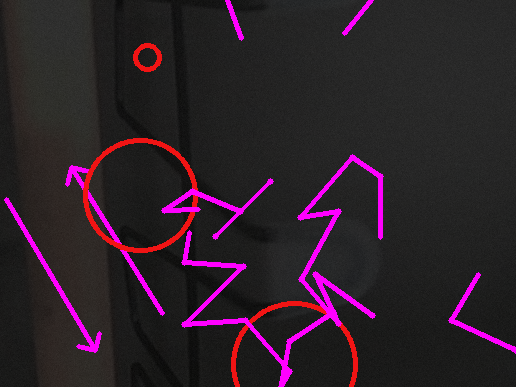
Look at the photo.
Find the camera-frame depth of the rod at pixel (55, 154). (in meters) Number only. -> 0.123
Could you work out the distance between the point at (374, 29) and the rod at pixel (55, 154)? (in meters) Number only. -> 0.244
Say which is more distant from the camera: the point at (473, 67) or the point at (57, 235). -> point at (473, 67)
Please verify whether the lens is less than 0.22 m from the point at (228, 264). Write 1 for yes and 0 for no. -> 0
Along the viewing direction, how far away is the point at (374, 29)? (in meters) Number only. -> 0.346
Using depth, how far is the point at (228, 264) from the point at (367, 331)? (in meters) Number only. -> 0.079
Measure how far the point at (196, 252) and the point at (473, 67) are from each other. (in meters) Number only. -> 0.147
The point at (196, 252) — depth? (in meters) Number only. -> 0.340
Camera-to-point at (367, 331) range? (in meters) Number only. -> 0.378
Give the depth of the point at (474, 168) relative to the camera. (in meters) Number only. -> 0.377
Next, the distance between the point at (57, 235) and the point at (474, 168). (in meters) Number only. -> 0.283
